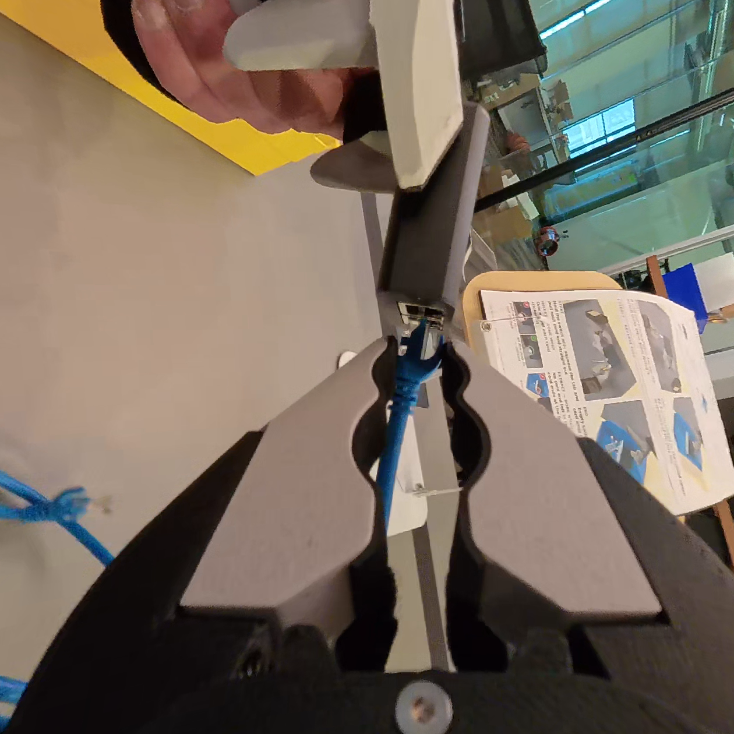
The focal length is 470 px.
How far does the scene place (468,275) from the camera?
370.6cm

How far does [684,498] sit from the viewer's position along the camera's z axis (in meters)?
0.504

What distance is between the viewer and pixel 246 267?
0.480m

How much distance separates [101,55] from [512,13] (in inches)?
49.97

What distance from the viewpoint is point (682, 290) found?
5.069 ft

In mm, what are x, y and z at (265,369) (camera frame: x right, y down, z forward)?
(-92, 4, 463)

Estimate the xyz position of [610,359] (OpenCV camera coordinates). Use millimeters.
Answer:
(300, -8, 541)

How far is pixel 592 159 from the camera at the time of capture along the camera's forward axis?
1.777 metres

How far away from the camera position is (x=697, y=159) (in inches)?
186.11

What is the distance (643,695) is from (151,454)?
346mm

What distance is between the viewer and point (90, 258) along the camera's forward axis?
0.350 metres

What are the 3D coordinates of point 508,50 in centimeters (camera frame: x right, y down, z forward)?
(37.7, -81.7, 122.9)

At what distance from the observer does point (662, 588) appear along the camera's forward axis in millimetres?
60

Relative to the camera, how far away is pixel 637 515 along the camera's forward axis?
7.2 centimetres
